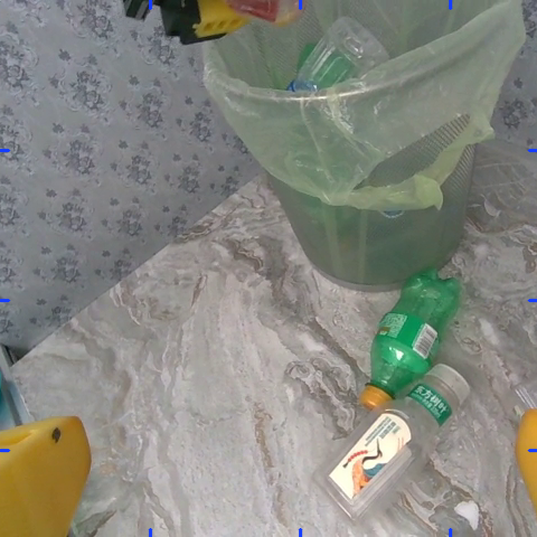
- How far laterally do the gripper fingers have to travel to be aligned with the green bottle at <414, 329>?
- right by 113 millimeters
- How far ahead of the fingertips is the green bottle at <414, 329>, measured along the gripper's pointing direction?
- 288 millimeters
